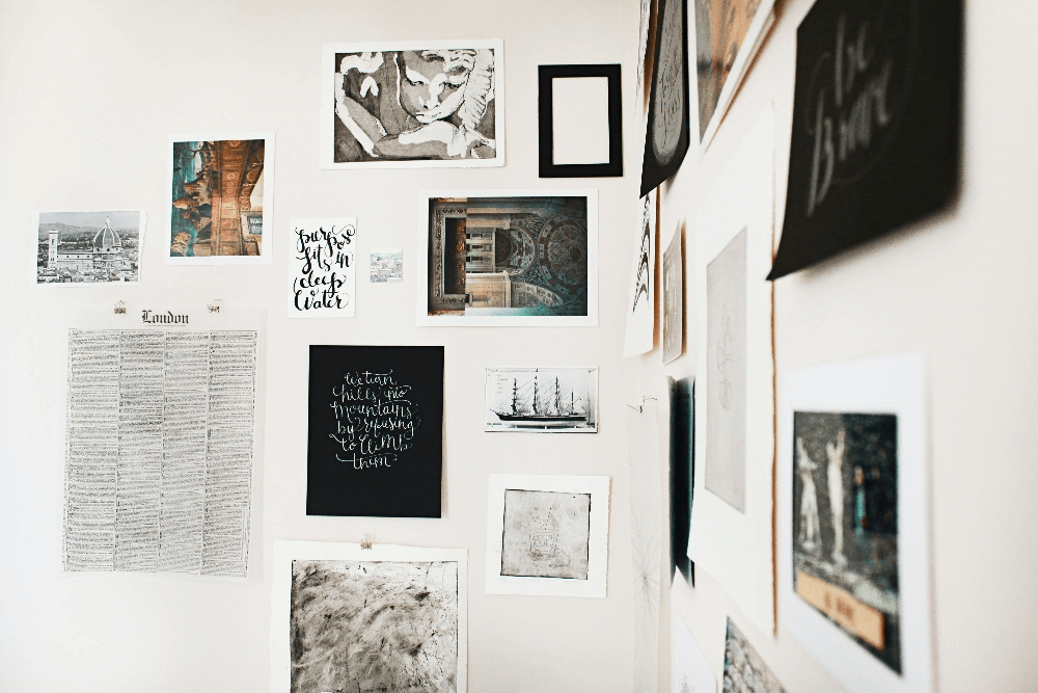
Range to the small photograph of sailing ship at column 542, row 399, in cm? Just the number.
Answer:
119.2
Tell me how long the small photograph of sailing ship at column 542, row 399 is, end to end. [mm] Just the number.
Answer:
157
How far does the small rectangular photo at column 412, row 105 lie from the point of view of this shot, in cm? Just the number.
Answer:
124.1
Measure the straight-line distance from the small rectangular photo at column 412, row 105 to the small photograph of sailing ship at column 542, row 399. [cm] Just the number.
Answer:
47.6
